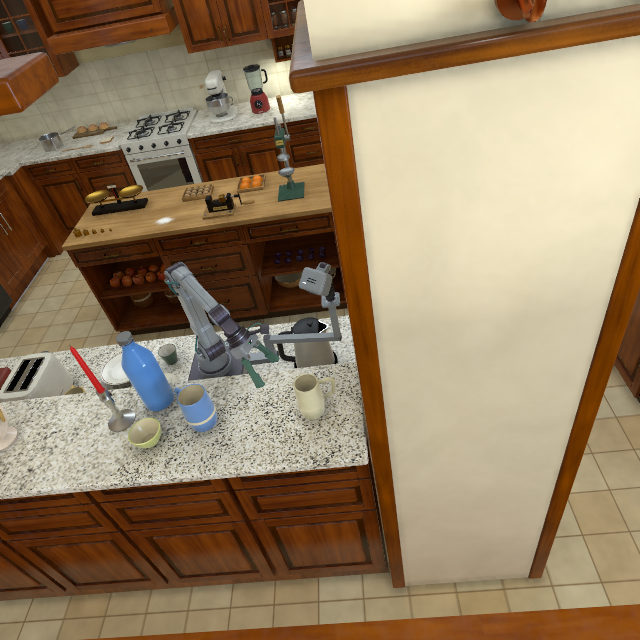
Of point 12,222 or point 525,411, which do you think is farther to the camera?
point 12,222

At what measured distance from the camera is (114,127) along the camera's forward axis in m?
4.726

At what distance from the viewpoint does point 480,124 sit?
2.804ft

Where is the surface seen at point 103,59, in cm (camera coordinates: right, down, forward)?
(-193.5, -232.8, 447.2)

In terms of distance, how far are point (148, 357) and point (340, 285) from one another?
2281 mm

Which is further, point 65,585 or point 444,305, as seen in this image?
point 65,585

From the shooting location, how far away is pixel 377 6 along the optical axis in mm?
738

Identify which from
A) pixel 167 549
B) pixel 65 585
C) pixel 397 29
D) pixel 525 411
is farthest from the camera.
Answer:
pixel 65 585

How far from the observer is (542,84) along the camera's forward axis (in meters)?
0.812

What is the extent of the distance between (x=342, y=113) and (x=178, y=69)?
4.375 m

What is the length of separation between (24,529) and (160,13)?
12.451 ft

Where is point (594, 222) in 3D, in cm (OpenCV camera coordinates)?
(54.0, -19.2, 98.5)

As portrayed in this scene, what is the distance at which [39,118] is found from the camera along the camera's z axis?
4813mm

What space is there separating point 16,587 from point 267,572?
3.824 ft

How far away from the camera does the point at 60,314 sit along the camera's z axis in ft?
13.660

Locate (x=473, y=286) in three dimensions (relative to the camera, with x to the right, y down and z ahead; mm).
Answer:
(334, -73, 1089)

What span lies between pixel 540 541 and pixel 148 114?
4.731m

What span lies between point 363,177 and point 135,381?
1.008m

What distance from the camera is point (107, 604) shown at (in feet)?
7.702

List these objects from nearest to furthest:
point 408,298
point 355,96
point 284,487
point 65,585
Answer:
point 355,96 → point 408,298 → point 284,487 → point 65,585

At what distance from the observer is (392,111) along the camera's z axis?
0.839 metres

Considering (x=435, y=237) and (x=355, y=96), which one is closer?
(x=355, y=96)

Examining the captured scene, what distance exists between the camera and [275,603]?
2234mm
